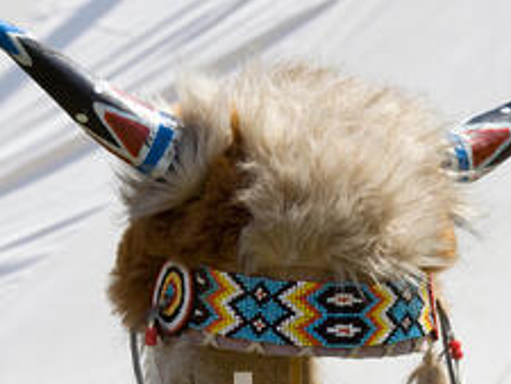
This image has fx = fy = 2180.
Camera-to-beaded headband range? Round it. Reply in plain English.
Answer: The estimated depth of the beaded headband from the camera is 139 centimetres.
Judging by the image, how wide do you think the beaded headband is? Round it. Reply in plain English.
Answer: The beaded headband has a width of 5 centimetres.
